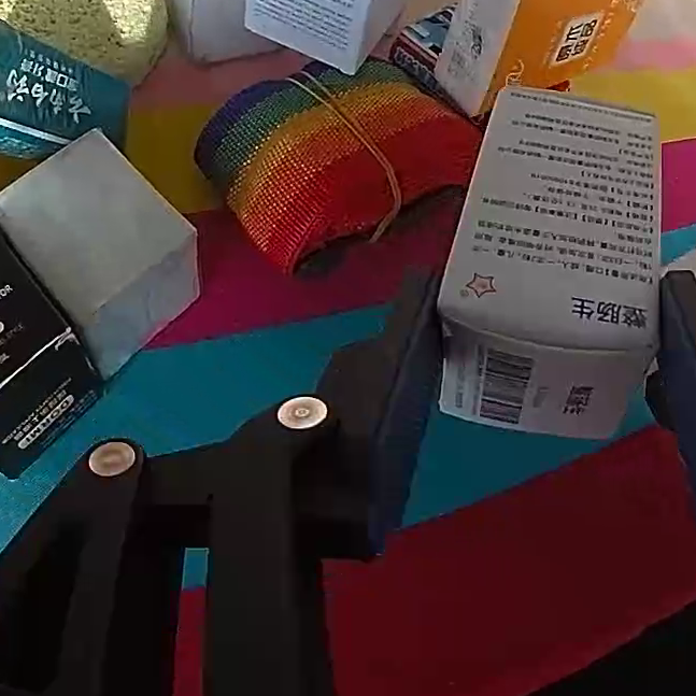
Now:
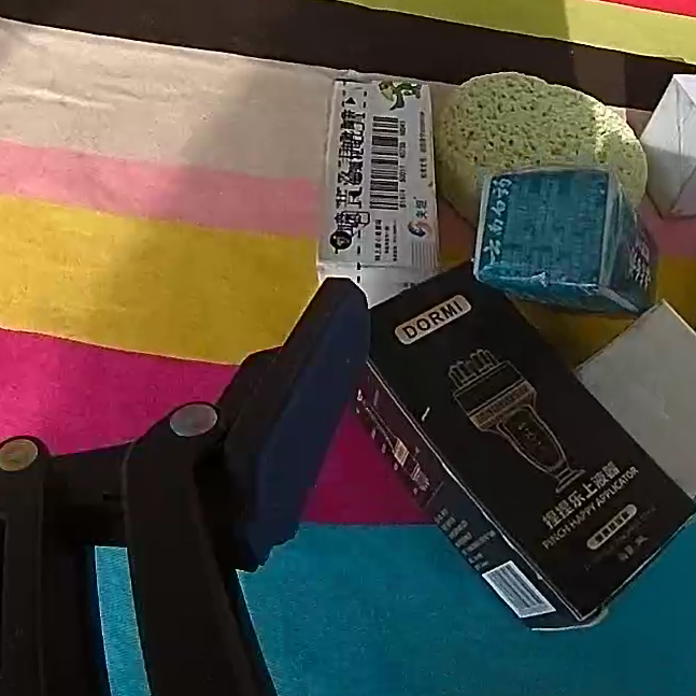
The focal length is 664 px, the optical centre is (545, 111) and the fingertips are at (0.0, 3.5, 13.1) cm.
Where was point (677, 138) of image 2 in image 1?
out of view
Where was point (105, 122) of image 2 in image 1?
out of view
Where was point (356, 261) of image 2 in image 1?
out of view
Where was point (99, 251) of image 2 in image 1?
out of view
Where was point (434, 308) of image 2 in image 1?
out of view
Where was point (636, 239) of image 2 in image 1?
[33, 65]
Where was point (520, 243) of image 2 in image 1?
out of view
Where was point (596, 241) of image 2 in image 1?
out of view
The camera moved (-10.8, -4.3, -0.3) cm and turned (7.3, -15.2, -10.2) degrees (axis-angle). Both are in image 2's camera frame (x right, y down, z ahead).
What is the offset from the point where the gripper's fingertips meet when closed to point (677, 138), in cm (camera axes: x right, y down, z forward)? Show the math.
In image 1: out of view, so can't triangulate
Estimated depth ≈ 23.6 cm
Right of the camera = (x − centre x) × depth ÷ focal length = (677 − 545) × 23.6 ÷ 664 = 4.7 cm
Down from the camera = (y − centre y) × depth ÷ focal length = (138 − 111) × 23.6 ÷ 664 = 1.0 cm
From the fingertips = (right, down, depth) − fingertips = (4.7, 1.0, 23.6) − (0.0, 3.5, 13.1) = (4.7, -2.5, 10.5) cm
Is that point where the fingertips would close? no
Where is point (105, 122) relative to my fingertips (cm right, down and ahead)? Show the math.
In image 1: out of view, so can't triangulate
Estimated depth ≈ 19.0 cm
Right of the camera ≈ -14.9 cm
Down from the camera ≈ 0.4 cm
From the fingertips = (right, down, depth) − fingertips = (-14.9, 0.4, 19.0) − (0.0, 3.5, 13.1) = (-14.9, -3.1, 5.9) cm
Is that point where the fingertips would close? no
